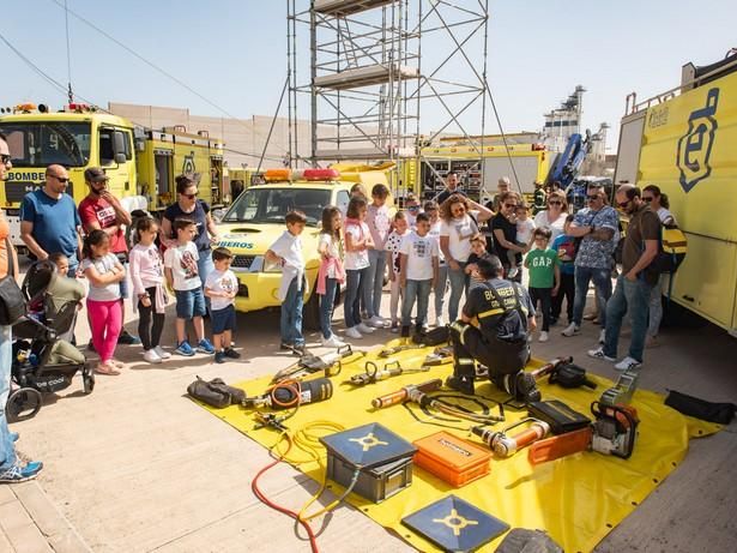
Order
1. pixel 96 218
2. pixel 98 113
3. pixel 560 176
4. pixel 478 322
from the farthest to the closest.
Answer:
pixel 560 176, pixel 98 113, pixel 96 218, pixel 478 322

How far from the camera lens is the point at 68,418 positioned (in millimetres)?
4370

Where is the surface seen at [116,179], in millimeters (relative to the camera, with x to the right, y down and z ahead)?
(-5304, -2046, 11169)

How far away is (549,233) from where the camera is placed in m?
7.02

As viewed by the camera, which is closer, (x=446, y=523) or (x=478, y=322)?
(x=446, y=523)

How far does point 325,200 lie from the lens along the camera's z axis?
758 centimetres

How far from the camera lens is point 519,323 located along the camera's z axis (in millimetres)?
4783

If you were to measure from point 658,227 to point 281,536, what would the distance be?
15.1 ft

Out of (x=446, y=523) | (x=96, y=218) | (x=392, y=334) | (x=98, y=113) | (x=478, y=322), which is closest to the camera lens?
(x=446, y=523)

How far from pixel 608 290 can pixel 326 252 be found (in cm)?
360

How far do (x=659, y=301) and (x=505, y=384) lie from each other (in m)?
2.97

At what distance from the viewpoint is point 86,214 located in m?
5.89

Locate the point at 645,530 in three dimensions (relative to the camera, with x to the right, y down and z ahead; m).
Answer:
(1.62, 1.49, 3.19)

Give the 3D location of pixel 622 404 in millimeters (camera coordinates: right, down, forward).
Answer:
(2103, 1062, 4506)

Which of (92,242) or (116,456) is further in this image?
(92,242)

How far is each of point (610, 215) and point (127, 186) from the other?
967cm

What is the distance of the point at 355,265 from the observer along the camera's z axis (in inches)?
270

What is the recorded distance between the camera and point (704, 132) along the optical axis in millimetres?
6072

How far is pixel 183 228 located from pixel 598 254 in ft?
16.2

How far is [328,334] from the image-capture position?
6.56 m

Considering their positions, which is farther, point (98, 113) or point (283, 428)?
point (98, 113)

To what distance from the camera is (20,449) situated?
3849 mm

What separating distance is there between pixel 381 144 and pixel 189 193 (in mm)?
7708
